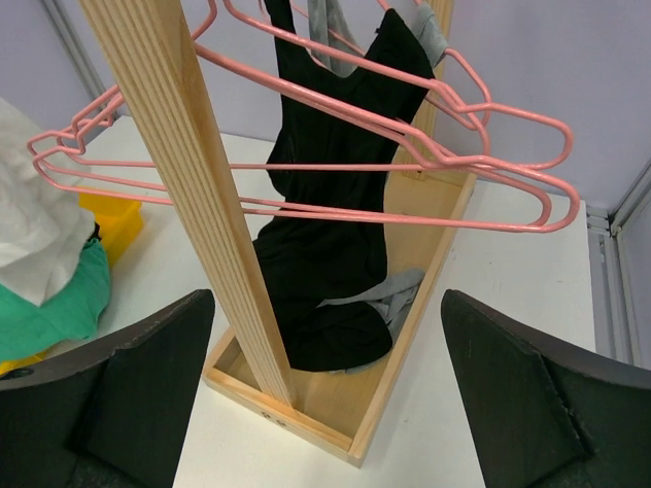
Not the pixel distance, the real one: how far is the surface at (452, 307) from the surface at (585, 316), in centimetres? Tell me briefly.
That's roughly 59.9 cm.
Given 8.5 cm, is the surface at (452, 307) nearer the camera than that? Reply YES or NO.
NO
depth check: the surface at (184, 472) beyond the surface at (160, 267)? Reply YES or NO.
NO
depth of the surface at (585, 316)
Report lengths in centimetres. Tell me briefly.
61.0 cm.
